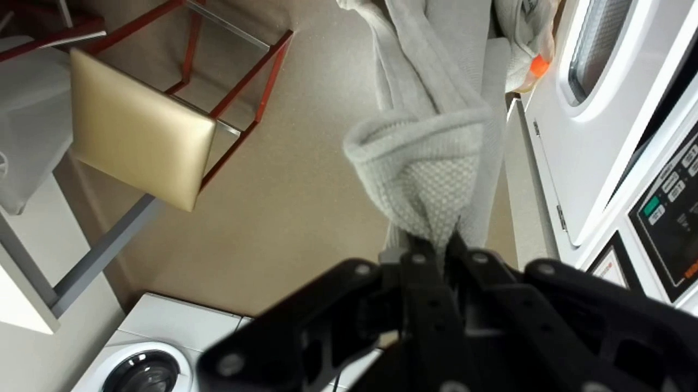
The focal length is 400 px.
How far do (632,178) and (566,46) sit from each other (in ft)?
1.179

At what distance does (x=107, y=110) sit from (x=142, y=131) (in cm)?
9.2

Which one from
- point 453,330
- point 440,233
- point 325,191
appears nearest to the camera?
point 453,330

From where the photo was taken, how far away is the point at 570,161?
672mm

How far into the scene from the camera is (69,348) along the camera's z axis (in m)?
2.272

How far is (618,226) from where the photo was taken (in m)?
0.508

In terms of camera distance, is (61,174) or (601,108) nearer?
(601,108)

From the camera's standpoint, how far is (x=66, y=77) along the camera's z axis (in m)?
1.522

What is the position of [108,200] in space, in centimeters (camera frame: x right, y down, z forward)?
(-134.5, 1.9, 221.1)

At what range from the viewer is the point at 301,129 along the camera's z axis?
5.392ft

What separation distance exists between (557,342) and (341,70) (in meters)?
1.448

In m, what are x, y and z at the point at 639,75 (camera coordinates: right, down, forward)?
(0.347, -0.147, 0.484)

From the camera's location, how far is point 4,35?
1.619m

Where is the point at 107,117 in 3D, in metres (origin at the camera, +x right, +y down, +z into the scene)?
(-0.608, -0.199, 0.996)

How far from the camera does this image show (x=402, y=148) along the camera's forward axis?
0.491 ft

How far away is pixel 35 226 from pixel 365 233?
1575mm

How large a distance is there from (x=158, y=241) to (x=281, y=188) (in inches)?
39.09

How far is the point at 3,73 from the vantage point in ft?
4.433

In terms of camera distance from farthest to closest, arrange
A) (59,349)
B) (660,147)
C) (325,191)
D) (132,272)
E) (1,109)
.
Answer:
(132,272)
(59,349)
(325,191)
(1,109)
(660,147)

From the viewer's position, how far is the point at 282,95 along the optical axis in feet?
5.113

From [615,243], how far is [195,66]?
152.0cm

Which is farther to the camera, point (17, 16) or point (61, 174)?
point (61, 174)

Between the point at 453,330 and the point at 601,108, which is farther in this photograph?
the point at 601,108
